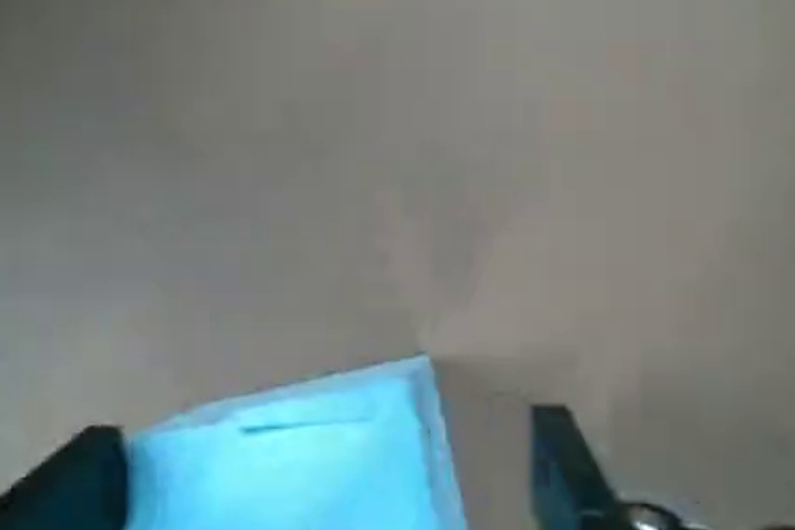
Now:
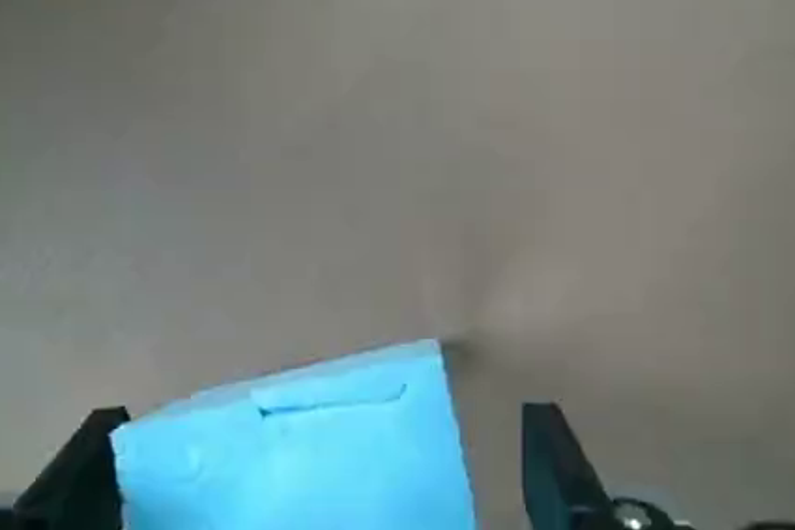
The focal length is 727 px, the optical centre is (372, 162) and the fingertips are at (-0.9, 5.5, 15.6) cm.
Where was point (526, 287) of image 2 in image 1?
[510, 300]
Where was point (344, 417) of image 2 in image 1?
[323, 436]
